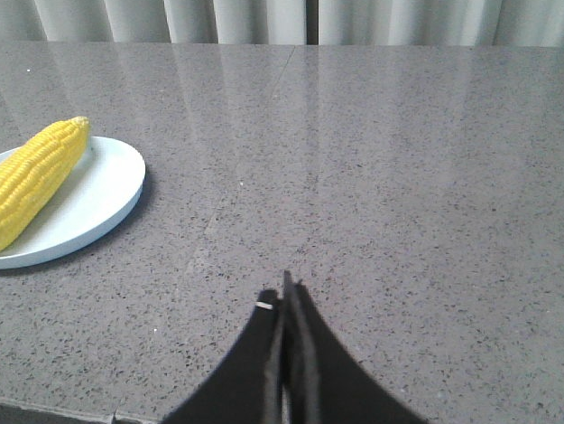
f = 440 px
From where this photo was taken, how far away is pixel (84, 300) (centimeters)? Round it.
32
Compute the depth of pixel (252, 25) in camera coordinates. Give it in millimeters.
769
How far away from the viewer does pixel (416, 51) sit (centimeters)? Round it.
69
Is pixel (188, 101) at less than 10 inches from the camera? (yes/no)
No
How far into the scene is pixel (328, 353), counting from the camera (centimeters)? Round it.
8
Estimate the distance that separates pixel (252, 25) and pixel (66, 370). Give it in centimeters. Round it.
65
